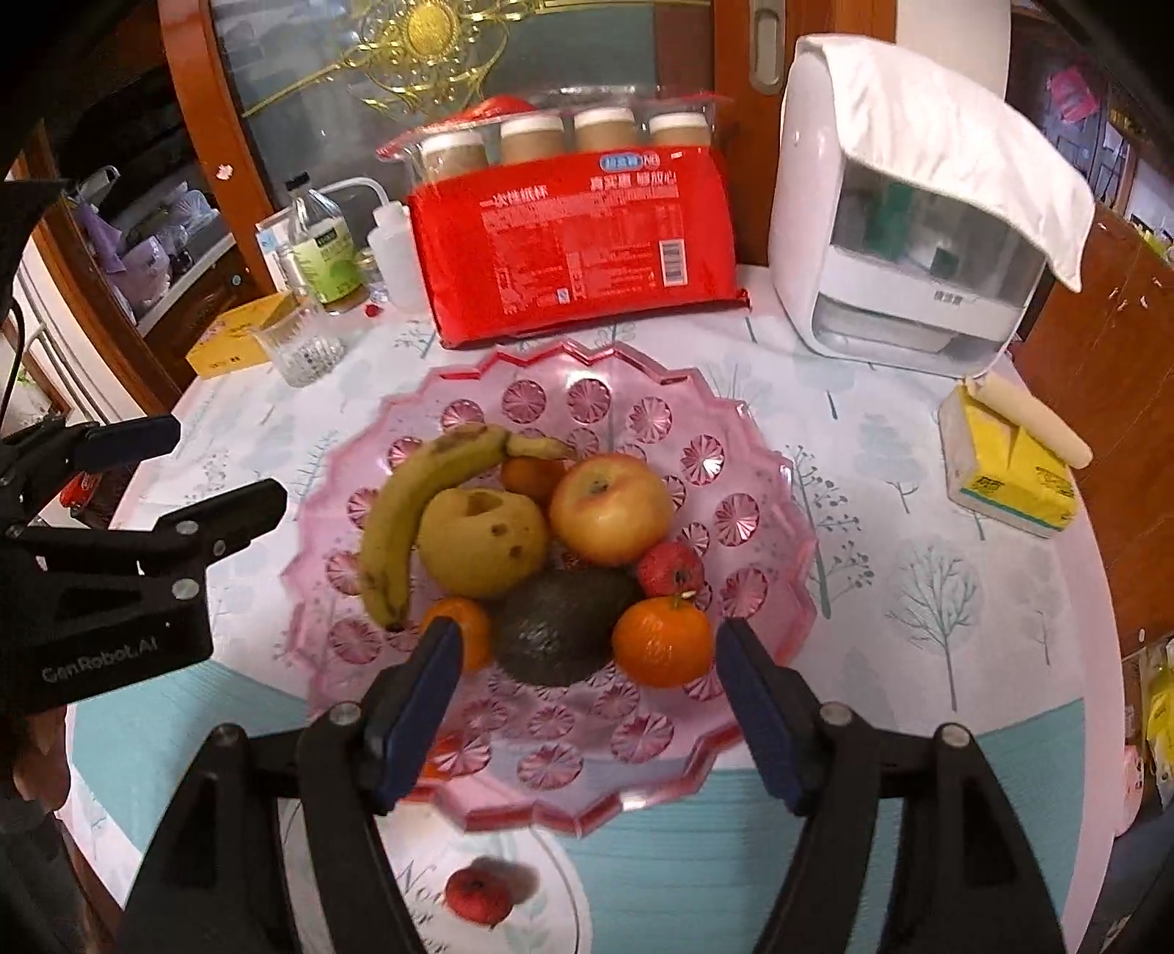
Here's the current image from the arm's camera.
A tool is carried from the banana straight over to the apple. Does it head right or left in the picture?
Right.
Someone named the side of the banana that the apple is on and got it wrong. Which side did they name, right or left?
Left.
